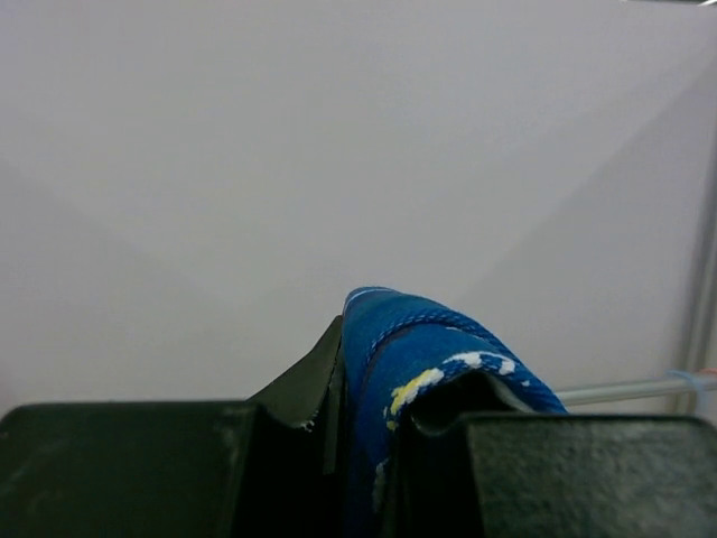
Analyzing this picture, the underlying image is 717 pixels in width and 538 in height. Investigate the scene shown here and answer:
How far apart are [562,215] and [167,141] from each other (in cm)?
54.4

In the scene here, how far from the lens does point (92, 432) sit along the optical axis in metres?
0.033

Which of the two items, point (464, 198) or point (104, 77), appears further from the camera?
point (464, 198)

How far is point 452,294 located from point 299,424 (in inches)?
23.51

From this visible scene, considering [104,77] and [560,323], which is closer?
[104,77]

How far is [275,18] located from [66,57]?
0.231 meters

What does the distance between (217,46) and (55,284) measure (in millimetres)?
350

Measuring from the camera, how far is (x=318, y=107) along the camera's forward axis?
0.533 metres

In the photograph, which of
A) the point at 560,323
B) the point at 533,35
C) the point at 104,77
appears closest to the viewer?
the point at 104,77

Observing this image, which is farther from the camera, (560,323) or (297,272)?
(560,323)

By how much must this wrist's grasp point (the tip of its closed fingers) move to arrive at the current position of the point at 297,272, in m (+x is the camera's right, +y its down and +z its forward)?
(-0.090, -0.015, 0.438)

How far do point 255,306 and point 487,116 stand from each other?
1.310 feet

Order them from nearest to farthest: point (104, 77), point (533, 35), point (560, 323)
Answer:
point (104, 77) → point (533, 35) → point (560, 323)

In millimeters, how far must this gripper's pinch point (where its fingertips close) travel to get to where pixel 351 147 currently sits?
442

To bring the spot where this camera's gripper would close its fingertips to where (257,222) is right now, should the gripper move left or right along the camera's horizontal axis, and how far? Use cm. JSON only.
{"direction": "left", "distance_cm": 13.8}

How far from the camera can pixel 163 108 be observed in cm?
50.1

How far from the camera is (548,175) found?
61.8cm

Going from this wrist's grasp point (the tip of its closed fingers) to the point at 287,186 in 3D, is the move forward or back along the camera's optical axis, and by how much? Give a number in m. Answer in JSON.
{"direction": "forward", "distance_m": 0.404}

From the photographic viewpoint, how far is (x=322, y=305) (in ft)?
1.986

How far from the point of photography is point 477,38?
1.788 ft

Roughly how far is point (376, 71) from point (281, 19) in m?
0.124

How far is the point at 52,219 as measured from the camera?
20.26 inches

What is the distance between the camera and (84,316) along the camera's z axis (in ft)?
1.819

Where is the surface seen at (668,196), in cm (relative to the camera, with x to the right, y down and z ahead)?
(46.5, -11.2, 66.2)

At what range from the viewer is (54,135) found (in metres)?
0.490

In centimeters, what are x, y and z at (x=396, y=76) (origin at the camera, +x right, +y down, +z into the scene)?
(3.9, -23.9, 54.0)

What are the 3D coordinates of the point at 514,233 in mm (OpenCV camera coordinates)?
(219, -53, 635)
